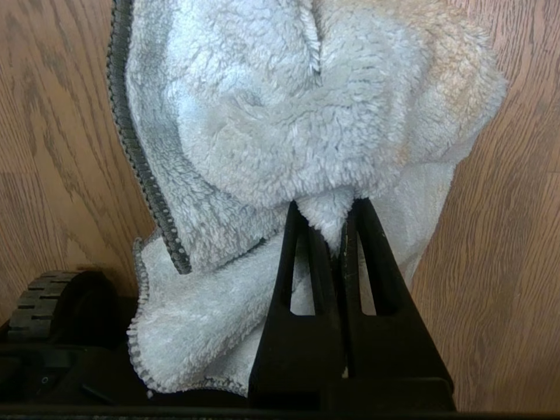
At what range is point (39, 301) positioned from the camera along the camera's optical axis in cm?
44.8

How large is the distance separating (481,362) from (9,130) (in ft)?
2.342

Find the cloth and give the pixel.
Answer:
(298, 117)

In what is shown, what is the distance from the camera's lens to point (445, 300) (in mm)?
495

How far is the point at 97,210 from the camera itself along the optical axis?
1.652 feet

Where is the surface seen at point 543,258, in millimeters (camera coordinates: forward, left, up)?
(461, -342, -62)

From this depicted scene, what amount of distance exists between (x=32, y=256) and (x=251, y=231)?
54.8 centimetres

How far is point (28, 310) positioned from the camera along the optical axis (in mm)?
442

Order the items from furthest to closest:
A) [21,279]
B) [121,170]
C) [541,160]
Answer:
[21,279] > [121,170] > [541,160]

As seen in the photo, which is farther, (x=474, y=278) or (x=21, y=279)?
(x=21, y=279)

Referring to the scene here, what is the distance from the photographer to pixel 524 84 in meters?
0.377

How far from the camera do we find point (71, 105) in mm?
448

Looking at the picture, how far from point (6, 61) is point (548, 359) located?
81.8cm

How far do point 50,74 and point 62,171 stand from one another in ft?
0.384

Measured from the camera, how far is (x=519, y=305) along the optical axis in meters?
0.493

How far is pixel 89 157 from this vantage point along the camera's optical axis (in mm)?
473

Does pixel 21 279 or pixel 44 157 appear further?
pixel 21 279

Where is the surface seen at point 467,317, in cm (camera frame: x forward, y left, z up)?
(50.4, -26.2, -14.9)
